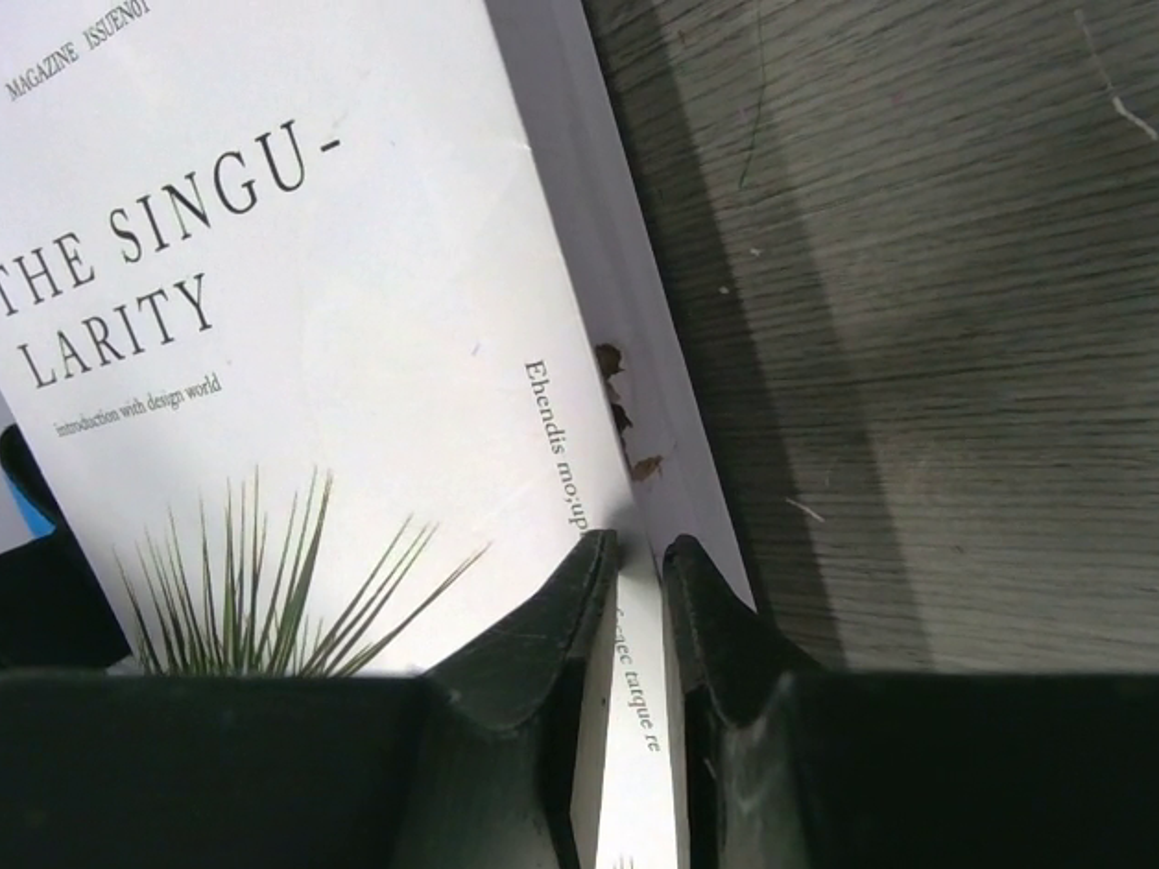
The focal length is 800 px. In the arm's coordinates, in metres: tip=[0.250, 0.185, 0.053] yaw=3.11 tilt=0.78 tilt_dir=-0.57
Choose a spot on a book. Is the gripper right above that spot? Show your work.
Book: pixel (274, 213)
Spot straight below the gripper: (764, 462)
Offset right in the image ≈ -0.087 m
Offset up in the image ≈ 0.052 m
Image right, in the arm's axes = (cos(yaw), sin(yaw)) = (cos(3.11), sin(3.11)) = (-1.000, 0.032)
Image up, in the arm's axes = (-sin(yaw), cos(yaw)) = (-0.032, -1.000)
Move = offset right × image right + offset up × image up = -0.087 × (-1.000, 0.032) + 0.052 × (-0.032, -1.000) = (0.085, -0.055) m
Target = tip + move = (0.250, 0.185) + (0.085, -0.055) = (0.335, 0.130) m
Length of the move = √(0.085² + (-0.055)²) = 0.101 m
Lined up (within 0.02 m)? 0.101 ≥ 0.02, so no
